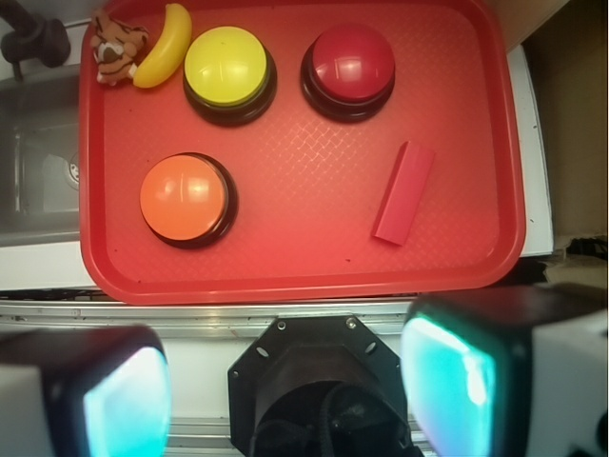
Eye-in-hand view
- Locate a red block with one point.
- <404, 192>
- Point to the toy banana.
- <164, 48>
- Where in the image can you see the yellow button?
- <226, 67>
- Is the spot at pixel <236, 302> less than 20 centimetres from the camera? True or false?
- false
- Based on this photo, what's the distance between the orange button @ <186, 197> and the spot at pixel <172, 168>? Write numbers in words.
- three centimetres
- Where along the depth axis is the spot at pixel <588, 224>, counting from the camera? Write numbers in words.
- twenty-six centimetres
